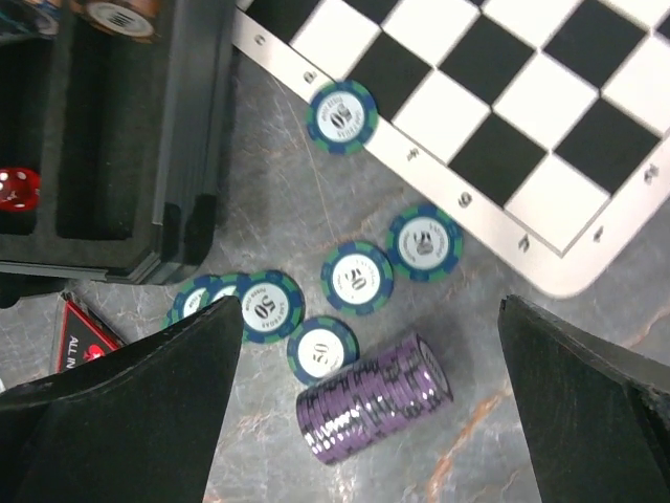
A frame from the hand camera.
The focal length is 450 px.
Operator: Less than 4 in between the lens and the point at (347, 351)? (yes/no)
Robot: no
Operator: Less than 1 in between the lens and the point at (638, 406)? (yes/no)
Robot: no
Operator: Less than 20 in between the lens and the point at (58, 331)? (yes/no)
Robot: yes
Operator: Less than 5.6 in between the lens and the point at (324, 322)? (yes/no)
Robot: no
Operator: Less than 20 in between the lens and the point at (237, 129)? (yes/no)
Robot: yes
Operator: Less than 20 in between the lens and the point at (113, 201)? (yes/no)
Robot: yes
